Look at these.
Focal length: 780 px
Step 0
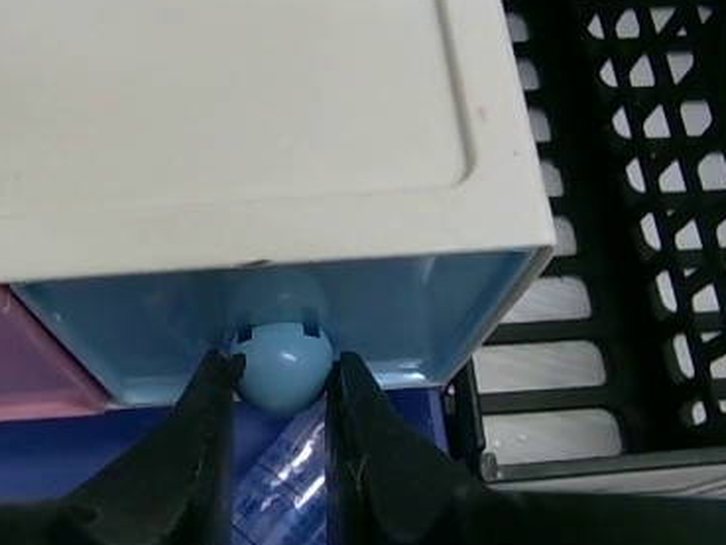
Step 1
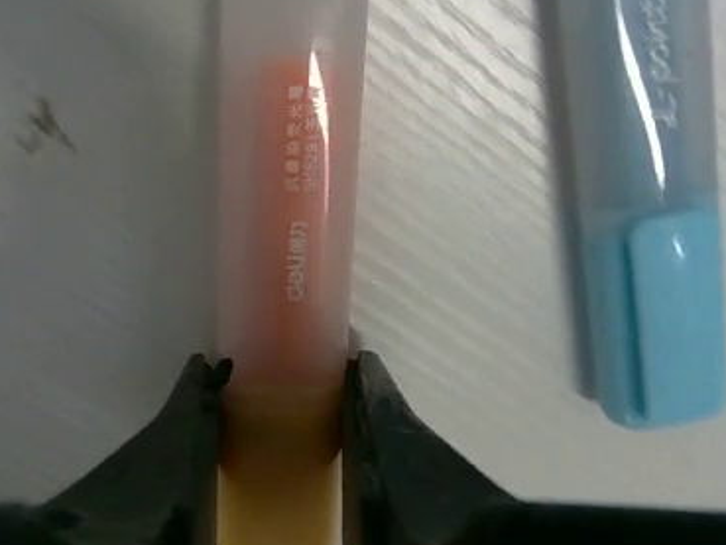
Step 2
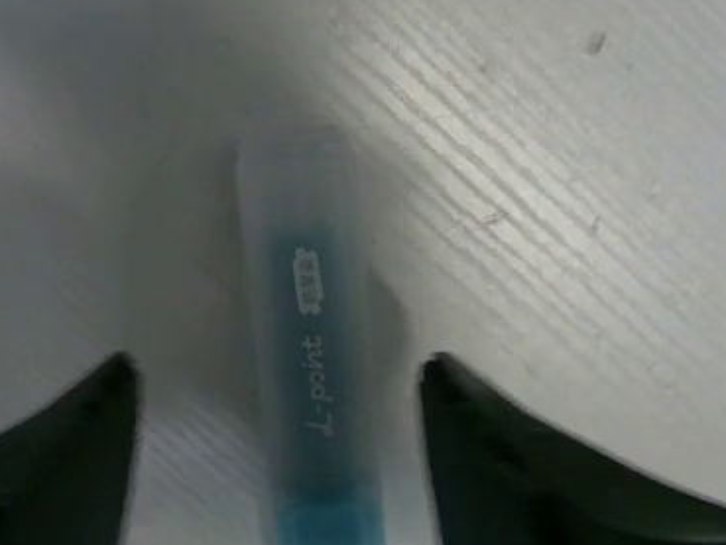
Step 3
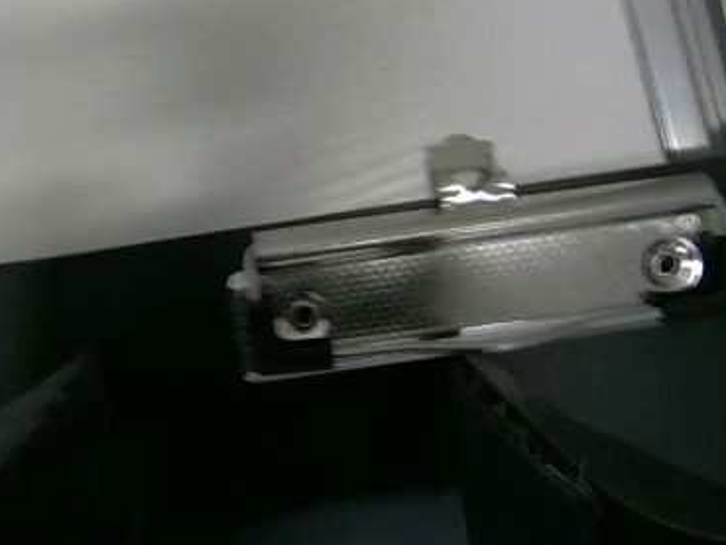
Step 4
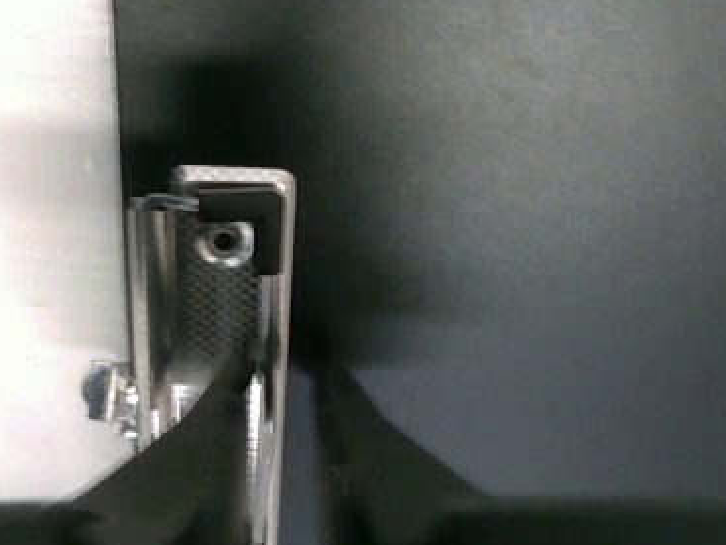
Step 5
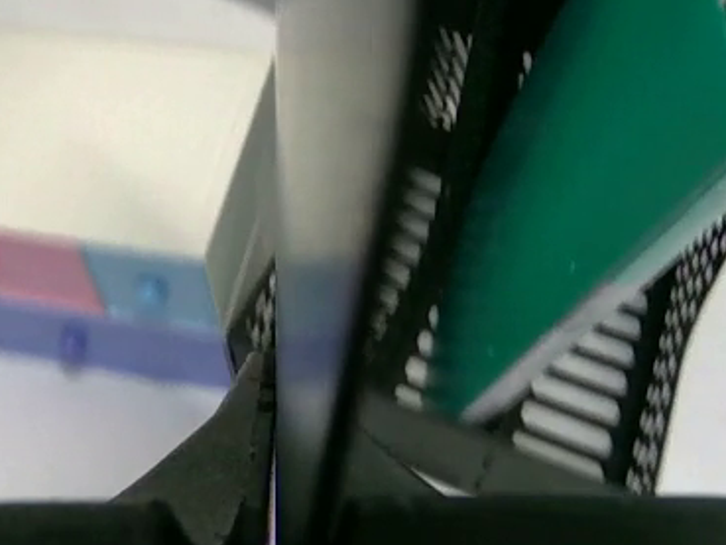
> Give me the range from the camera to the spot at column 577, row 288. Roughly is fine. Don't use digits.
Three hundred thirty-nine millimetres.
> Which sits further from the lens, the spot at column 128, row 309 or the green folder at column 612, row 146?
The spot at column 128, row 309.
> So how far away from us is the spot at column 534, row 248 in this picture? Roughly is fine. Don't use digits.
Four hundred five millimetres.
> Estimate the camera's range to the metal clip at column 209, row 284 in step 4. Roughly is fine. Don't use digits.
One hundred thirty-five millimetres.
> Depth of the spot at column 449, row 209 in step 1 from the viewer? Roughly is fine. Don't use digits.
One hundred forty-two millimetres.
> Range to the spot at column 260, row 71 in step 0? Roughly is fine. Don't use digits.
One hundred eighteen millimetres.
